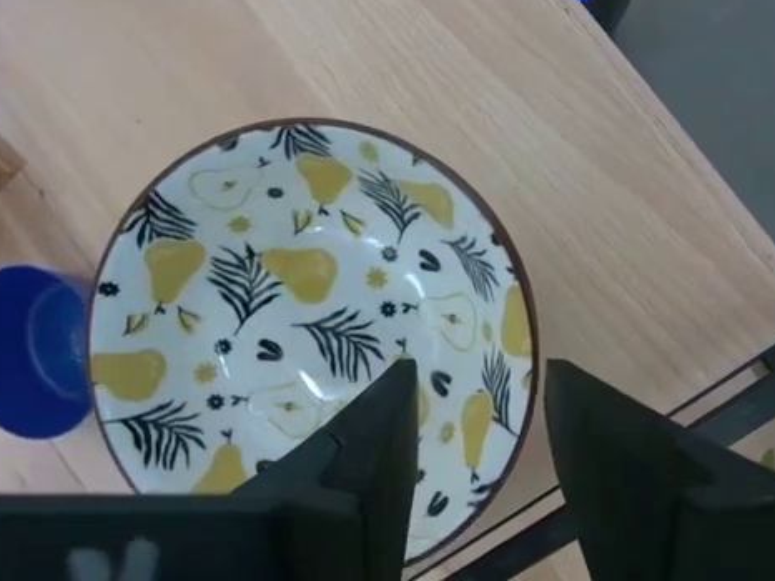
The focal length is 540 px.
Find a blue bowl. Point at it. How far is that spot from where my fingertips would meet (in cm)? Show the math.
Where the fingertips would meet: at (481, 377), depth ≈ 10.9 cm
Blue bowl: at (22, 315), depth ≈ 39.2 cm
Forward = object depth - fingertip depth = 39.2 - 10.9 = 28.3 cm
Right of the fingertips ≈ -30.8 cm
Down from the fingertips ≈ 0.4 cm
Distance = √(forward² + right² + down²) = √(28.3² + (-30.8)² + 0.4²) = 41.8 cm
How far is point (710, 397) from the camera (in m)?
0.176
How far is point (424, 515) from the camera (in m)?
0.142
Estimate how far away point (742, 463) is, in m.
0.065
